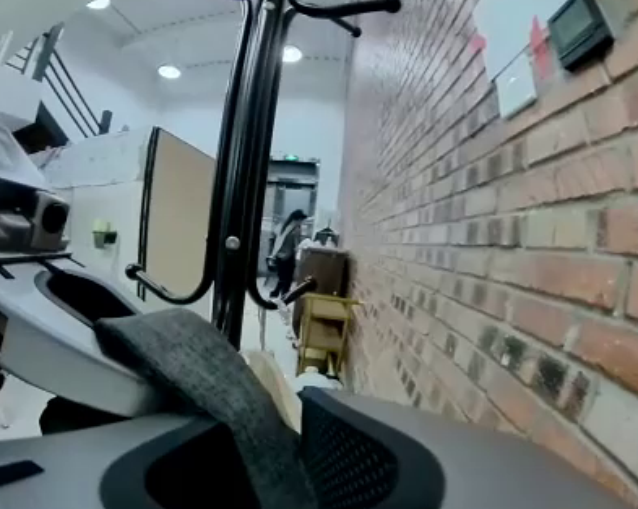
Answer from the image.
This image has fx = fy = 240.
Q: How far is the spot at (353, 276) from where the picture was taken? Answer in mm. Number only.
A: 1930
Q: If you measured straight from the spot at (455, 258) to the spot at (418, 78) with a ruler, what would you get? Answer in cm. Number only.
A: 72.8
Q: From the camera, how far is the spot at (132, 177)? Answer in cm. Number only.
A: 129.7
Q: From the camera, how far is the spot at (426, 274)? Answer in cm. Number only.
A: 66.8
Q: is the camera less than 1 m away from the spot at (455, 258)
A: yes
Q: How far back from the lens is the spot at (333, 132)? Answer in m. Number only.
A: 5.186
